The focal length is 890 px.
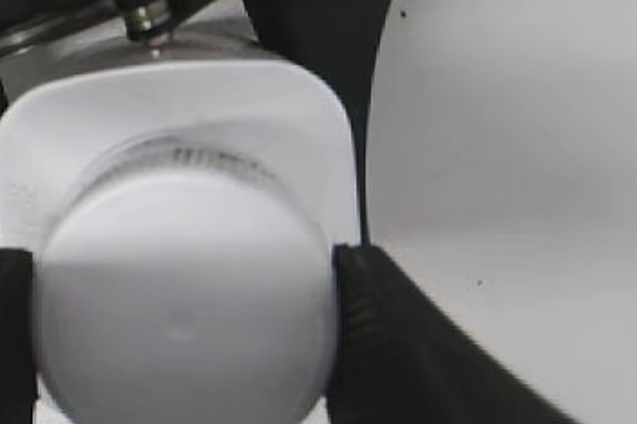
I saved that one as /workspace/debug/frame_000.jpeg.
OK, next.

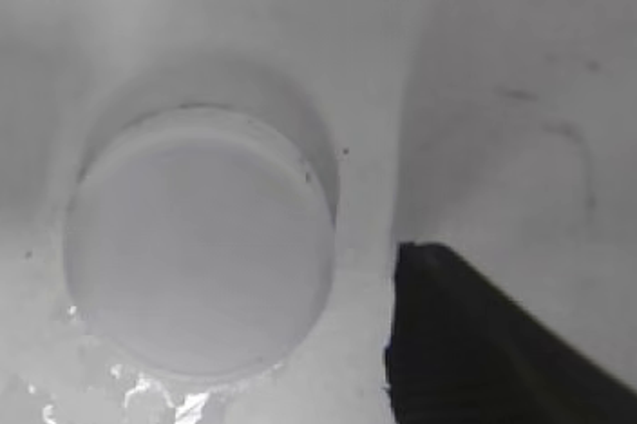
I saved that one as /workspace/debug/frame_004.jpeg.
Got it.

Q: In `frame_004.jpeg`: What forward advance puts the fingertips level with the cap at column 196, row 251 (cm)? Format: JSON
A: {"answer_cm": 1.0}
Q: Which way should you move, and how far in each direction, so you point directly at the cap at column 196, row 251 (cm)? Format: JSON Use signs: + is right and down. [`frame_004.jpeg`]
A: {"right_cm": 0.2, "down_cm": -0.4}
